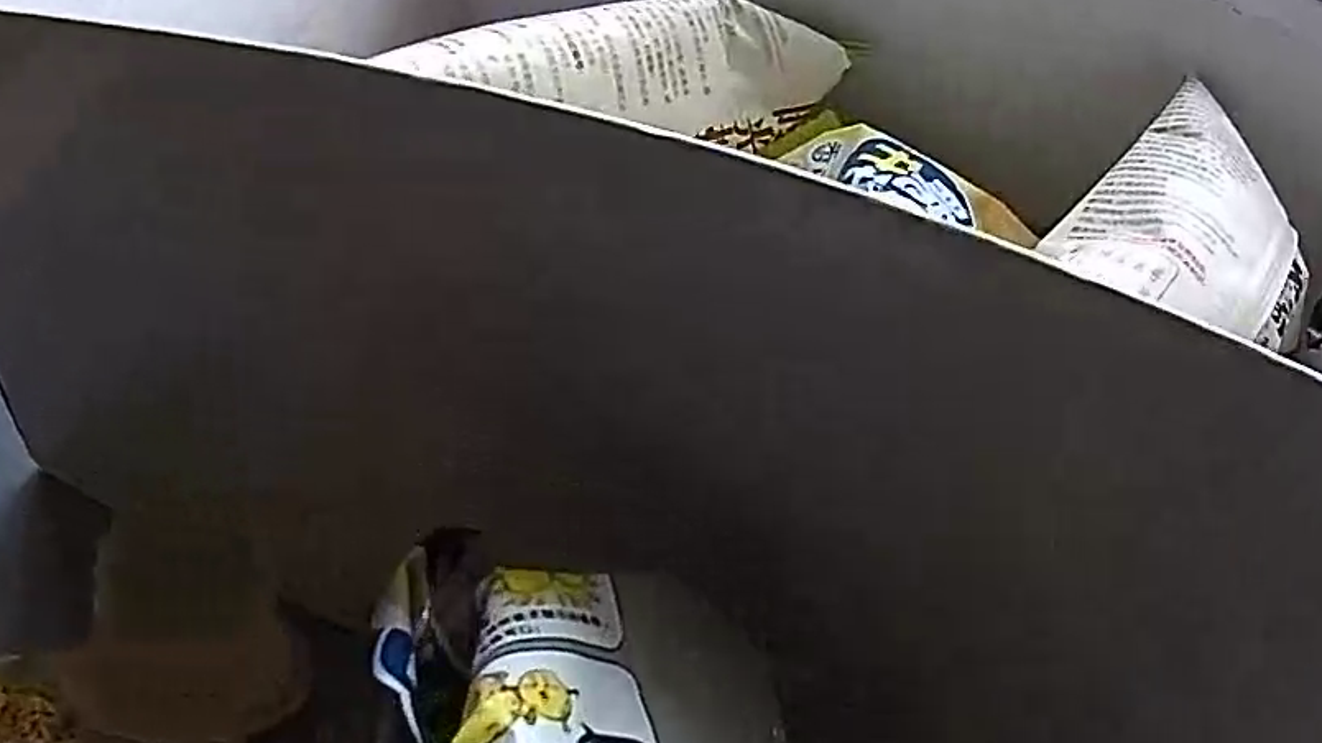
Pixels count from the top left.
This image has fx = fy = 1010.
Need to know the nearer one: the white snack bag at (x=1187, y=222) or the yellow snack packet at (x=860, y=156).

white snack bag

